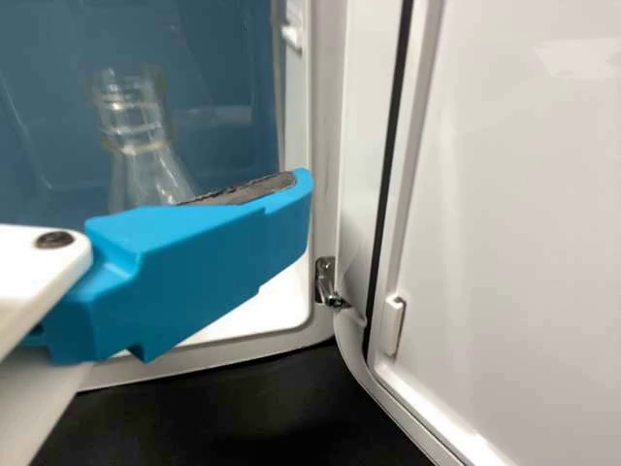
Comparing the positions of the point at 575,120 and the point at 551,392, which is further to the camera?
the point at 551,392

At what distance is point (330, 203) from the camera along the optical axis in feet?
0.701

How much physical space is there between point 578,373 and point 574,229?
48 millimetres

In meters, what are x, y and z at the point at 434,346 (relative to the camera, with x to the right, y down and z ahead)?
(0.057, 0.050, 0.189)

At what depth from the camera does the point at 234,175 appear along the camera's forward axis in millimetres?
417

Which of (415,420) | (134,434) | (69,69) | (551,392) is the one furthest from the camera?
(69,69)

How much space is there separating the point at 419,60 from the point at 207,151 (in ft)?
0.960

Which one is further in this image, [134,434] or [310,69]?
[134,434]

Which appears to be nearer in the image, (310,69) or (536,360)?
(536,360)

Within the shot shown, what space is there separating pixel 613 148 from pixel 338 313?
15.9 cm

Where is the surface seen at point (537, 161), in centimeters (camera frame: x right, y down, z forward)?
(6.7, -2.1, 12.4)

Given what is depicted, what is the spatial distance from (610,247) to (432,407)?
121 mm

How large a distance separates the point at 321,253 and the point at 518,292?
0.111 metres

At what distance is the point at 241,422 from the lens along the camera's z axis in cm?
24.2

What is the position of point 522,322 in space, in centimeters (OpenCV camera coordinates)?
(7.4, 3.1, 14.7)

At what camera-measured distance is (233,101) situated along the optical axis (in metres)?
0.376

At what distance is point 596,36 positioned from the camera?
102 mm

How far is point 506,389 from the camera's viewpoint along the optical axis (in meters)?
0.163

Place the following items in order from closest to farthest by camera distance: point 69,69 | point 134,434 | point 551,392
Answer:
point 551,392
point 134,434
point 69,69

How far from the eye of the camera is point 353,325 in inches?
9.06

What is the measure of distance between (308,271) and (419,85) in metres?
0.127

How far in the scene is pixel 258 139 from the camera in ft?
1.308

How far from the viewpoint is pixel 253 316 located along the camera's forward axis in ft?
0.879
